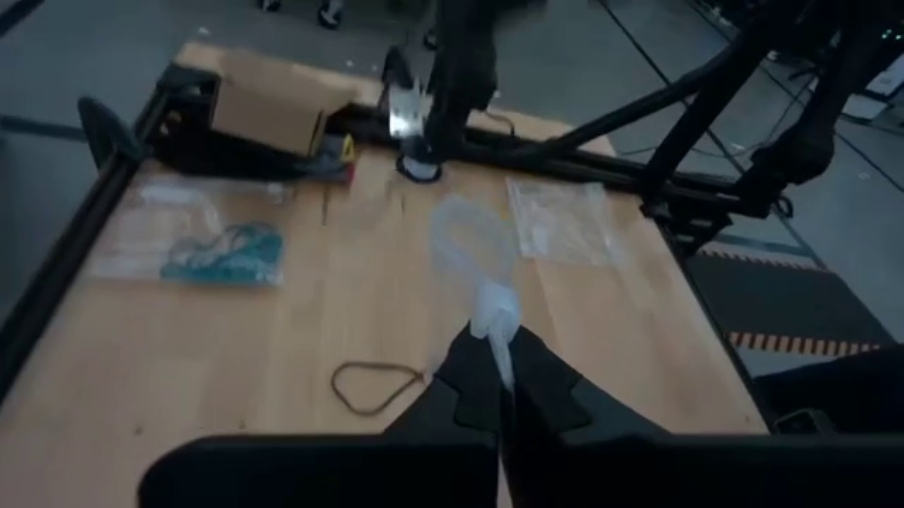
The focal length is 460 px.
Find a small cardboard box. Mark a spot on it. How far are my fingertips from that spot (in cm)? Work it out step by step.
Where the fingertips would meet: pixel (497, 337), depth ≈ 11.0 cm
Small cardboard box: pixel (274, 106), depth ≈ 47.0 cm
Forward = object depth - fingertip depth = 47.0 - 11.0 = 36.0 cm
Right of the fingertips ≈ -19.7 cm
Down from the fingertips ≈ -17.6 cm
Straight-line distance = √(forward² + right² + down²) = √(36.0² + (-19.7)² + (-17.6)²) = 44.7 cm
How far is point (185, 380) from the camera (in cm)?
37.0
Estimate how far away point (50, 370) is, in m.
0.346
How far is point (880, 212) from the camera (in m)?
2.972
